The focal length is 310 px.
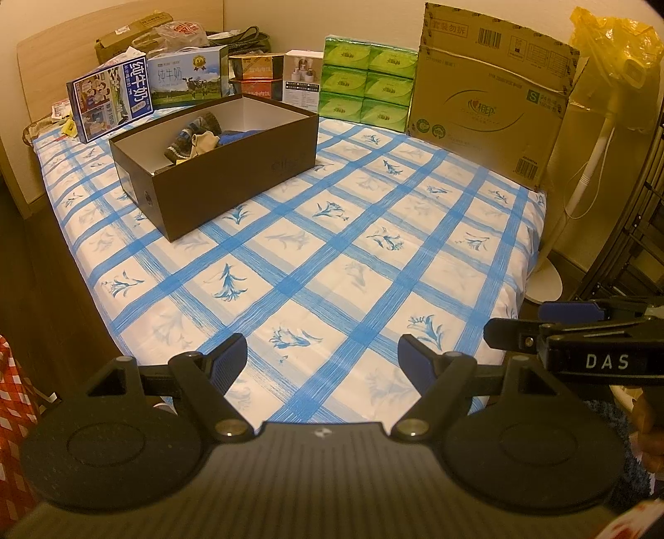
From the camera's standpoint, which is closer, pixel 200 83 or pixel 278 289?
pixel 278 289

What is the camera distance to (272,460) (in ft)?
0.164

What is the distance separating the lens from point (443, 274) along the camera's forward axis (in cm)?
43.2

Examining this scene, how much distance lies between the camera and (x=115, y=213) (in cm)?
48.2

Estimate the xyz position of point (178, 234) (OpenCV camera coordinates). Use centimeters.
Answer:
(-22.4, -4.6, 44.3)

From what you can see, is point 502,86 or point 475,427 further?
point 502,86

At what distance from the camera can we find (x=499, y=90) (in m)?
0.567

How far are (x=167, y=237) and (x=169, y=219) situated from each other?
0.112ft

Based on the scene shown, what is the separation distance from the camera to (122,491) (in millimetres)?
34

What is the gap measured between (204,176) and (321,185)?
0.231 metres

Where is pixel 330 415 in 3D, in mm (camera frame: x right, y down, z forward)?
(8, 153, 286)

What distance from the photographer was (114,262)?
40.0 cm

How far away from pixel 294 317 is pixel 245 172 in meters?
0.264

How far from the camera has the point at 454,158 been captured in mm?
705

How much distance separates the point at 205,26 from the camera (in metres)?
1.452

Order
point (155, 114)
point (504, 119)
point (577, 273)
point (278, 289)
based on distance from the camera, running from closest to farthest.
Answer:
point (278, 289) < point (504, 119) < point (155, 114) < point (577, 273)

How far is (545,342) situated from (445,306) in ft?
0.911

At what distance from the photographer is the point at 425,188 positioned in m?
0.599

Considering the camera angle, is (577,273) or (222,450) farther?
(577,273)

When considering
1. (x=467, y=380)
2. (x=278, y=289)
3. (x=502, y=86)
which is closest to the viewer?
(x=467, y=380)

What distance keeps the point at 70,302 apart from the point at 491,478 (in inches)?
54.37

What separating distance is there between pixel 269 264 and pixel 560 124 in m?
0.715

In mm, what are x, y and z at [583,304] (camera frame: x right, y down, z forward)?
(192, 30, 166)
